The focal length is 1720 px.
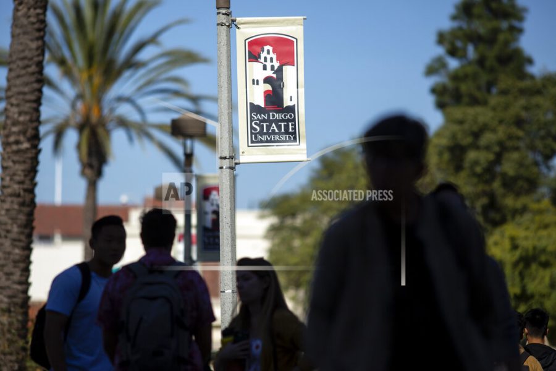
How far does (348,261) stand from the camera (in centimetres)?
484

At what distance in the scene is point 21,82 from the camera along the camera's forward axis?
21578 mm

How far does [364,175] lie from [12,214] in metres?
15.3

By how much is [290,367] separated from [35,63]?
49.2ft

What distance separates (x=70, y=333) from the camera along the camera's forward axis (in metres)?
9.15

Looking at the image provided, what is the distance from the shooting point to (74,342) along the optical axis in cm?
916

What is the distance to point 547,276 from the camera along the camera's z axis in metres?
52.0

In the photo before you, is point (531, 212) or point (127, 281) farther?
point (531, 212)

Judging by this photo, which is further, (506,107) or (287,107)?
(506,107)

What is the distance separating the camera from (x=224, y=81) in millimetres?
12070

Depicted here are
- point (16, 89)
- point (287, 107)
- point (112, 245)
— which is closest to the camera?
point (112, 245)

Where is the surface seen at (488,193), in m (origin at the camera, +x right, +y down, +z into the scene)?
(8.55, 0.34, 69.81)

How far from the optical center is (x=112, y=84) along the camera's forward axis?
38.9 m

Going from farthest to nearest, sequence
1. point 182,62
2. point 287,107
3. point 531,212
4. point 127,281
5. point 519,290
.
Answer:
point 531,212
point 519,290
point 182,62
point 287,107
point 127,281

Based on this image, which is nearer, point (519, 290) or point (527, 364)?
point (527, 364)

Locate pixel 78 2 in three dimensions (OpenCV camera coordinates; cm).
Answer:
(-428, -394, 3703)

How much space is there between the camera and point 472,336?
15.8ft

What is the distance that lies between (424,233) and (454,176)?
62.2 metres

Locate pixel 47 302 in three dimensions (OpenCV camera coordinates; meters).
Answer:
(-1.20, 0.61, 8.98)

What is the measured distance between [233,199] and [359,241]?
274 inches

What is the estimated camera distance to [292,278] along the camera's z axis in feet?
64.1

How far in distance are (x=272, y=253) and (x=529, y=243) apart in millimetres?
20608

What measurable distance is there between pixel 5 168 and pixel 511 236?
37499 mm
